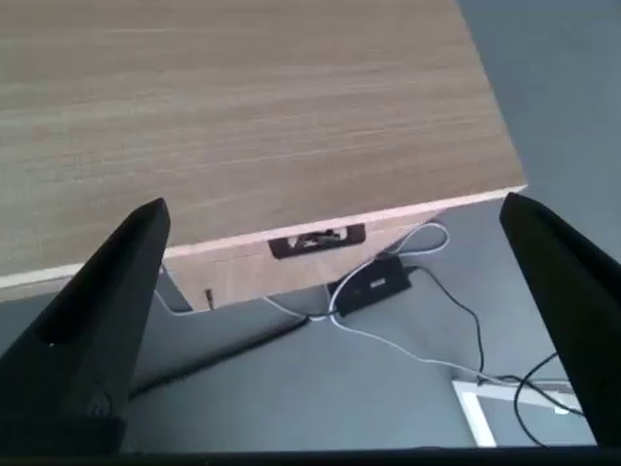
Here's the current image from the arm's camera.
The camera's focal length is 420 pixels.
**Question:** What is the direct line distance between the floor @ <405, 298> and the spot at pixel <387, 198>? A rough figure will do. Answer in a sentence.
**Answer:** The real-world distance between the floor @ <405, 298> and the spot at pixel <387, 198> is approximately 83 cm.

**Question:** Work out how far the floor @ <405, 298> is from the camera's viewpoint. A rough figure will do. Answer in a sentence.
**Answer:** The floor @ <405, 298> has a depth from the camera of 116 cm.

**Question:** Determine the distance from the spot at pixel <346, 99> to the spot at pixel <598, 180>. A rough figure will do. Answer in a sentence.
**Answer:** The direct distance between the spot at pixel <346, 99> and the spot at pixel <598, 180> works out to 141 cm.

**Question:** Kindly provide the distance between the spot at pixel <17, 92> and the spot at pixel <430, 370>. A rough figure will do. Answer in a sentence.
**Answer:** Measured in 3D, the distance from the spot at pixel <17, 92> to the spot at pixel <430, 370> is 108 cm.

